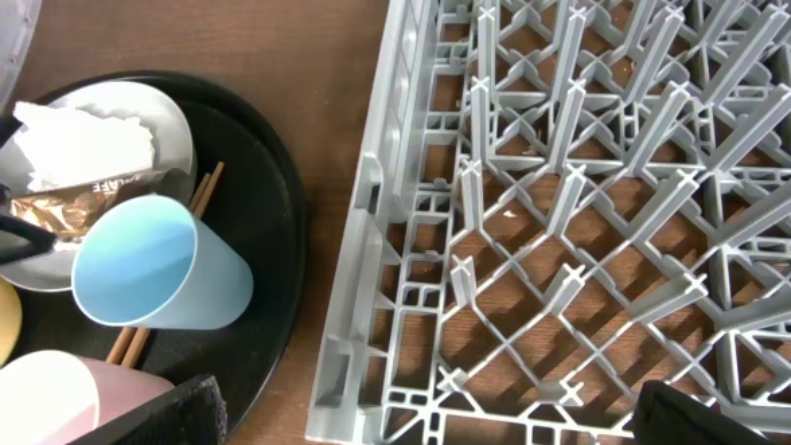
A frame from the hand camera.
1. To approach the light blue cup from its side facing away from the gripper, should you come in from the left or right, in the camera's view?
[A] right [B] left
[B]
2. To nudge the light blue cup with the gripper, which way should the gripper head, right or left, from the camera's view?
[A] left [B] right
[A]
